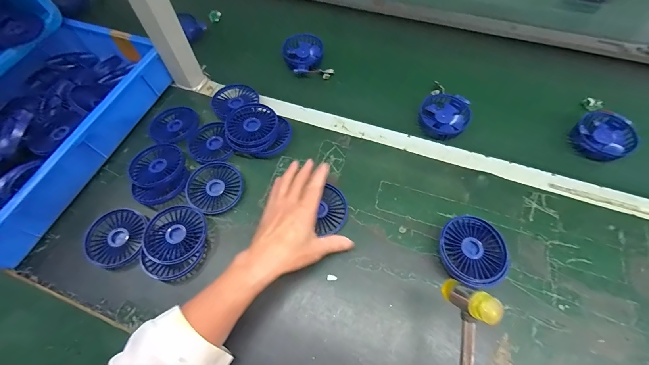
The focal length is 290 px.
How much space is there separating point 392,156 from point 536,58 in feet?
1.75

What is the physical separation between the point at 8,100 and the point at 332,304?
0.68 metres

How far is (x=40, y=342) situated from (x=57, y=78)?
1.07m

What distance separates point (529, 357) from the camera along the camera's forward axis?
359mm

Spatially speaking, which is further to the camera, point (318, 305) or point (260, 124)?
point (260, 124)

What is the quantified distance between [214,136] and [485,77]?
2.370 feet

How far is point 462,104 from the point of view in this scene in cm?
54.9

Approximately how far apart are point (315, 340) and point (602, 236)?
0.43 m

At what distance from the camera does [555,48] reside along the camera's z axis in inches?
27.09

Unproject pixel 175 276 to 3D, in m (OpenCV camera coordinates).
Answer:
(-0.211, 0.134, 0.417)

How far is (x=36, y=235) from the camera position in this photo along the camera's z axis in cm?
45.0

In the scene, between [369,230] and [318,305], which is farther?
[369,230]

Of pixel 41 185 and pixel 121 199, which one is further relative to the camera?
pixel 121 199

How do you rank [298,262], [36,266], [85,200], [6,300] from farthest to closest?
[6,300] > [85,200] > [36,266] > [298,262]

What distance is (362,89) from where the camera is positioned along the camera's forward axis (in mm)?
883

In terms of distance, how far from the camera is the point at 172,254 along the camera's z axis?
421 mm

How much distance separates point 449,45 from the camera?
79.8 cm

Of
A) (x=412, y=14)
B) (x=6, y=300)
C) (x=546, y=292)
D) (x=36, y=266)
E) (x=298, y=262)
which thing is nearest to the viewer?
(x=298, y=262)

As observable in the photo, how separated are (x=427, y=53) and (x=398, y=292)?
2.250 feet

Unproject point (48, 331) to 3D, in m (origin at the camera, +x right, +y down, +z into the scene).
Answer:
(-1.020, 0.552, 1.088)

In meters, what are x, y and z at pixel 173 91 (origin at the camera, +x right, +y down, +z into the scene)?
(-0.301, -0.181, 0.585)

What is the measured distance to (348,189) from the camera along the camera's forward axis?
475 millimetres

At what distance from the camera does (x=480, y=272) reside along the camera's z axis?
38.1cm
